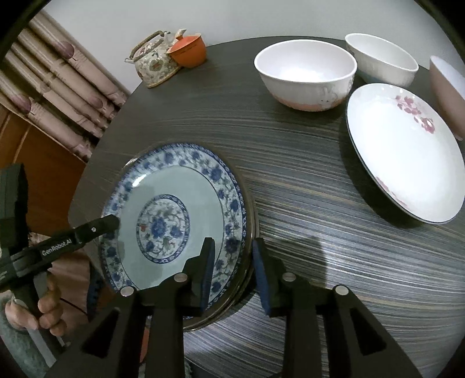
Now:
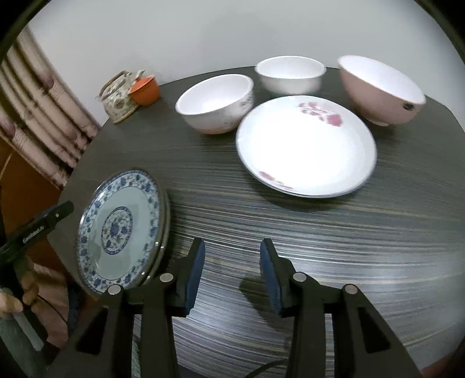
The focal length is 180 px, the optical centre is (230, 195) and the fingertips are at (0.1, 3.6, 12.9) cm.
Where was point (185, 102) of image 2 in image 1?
[266, 63]
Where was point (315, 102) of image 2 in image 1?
[410, 98]
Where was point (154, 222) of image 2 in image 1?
[233, 231]
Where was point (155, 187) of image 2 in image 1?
[232, 178]
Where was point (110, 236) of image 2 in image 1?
[152, 236]
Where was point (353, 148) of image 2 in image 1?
[447, 163]
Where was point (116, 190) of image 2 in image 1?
[156, 169]
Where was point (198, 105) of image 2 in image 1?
[285, 71]
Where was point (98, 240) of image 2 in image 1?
[131, 237]
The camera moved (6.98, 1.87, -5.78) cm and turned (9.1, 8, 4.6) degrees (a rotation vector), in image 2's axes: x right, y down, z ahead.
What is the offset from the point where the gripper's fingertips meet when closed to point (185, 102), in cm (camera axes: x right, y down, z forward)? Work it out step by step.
Match in image 1: (266, 63)
Lens distortion: too large to triangulate
Depth ≈ 24.3 cm
Right of the camera ≈ -6.9 cm
Down from the camera ≈ -14.2 cm
From the fingertips = (right, down, depth) - fingertips = (-6.9, -14.2, 24.3) - (0.1, 3.6, 12.9) = (-7.0, -17.8, 11.4) cm
Would the fingertips close on that exact spot? no
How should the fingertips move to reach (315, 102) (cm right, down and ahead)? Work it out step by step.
Match in image 1: (410, 98)
Lens distortion: too large to triangulate
Depth ≈ 20.8 cm
Right of the camera ≈ 11.9 cm
Down from the camera ≈ -13.0 cm
From the fingertips = (right, down, depth) - fingertips = (11.9, -13.0, 20.8) - (0.1, 3.6, 12.9) = (11.8, -16.6, 7.9) cm
Would the fingertips close on that exact spot? no
